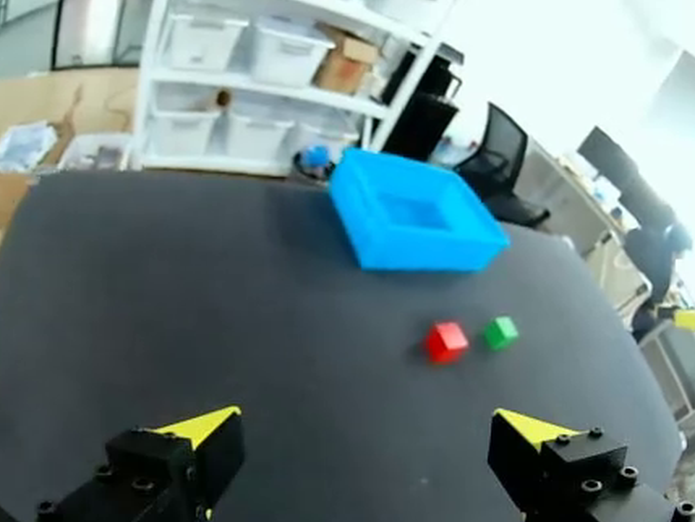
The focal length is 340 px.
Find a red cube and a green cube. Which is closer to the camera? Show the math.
Red cube: at (446, 341), depth ≈ 34.5 cm
Green cube: at (501, 333), depth ≈ 40.0 cm
Depths: 34.5 < 40.0
Closer: red cube
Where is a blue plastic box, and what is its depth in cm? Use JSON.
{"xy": [410, 214], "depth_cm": 53.1}
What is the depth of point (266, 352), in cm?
27.6
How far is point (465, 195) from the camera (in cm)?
53.5
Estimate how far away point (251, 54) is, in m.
1.083
